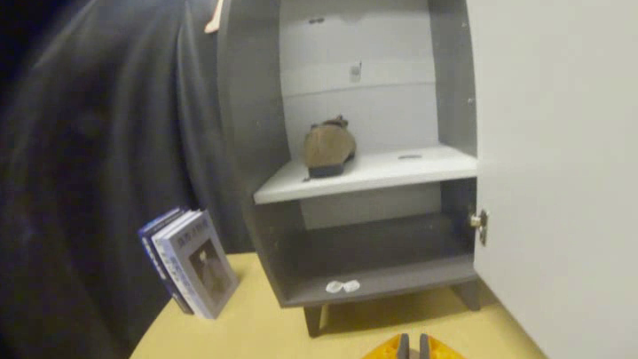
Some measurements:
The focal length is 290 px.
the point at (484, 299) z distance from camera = 47.2 cm.
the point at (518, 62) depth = 24.2 cm.
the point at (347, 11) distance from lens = 55.1 cm.
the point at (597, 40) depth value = 12.4 cm.
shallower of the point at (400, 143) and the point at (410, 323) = The point at (410, 323).
